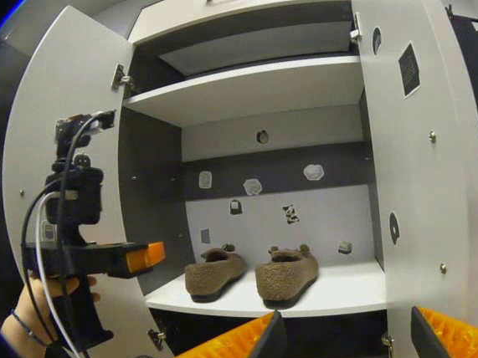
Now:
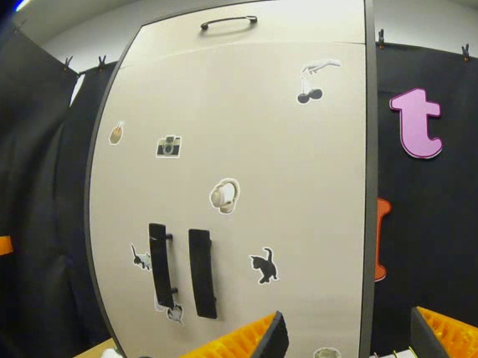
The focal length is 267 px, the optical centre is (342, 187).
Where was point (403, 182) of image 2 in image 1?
hidden
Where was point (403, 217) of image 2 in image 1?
hidden
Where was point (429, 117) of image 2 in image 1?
hidden
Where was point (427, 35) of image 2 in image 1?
hidden
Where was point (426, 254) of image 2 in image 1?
hidden
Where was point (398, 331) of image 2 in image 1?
hidden
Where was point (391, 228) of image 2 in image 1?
hidden
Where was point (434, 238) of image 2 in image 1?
hidden
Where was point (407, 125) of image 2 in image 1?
hidden
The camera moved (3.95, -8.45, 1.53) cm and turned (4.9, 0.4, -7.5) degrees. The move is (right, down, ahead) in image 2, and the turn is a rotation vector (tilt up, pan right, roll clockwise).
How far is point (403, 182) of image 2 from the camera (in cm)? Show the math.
Match in image 1: hidden, so can't triangulate
Depth by eye ≈ 86.8 cm
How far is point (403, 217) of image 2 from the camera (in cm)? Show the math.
Match in image 1: hidden, so can't triangulate
Depth by eye ≈ 84.5 cm
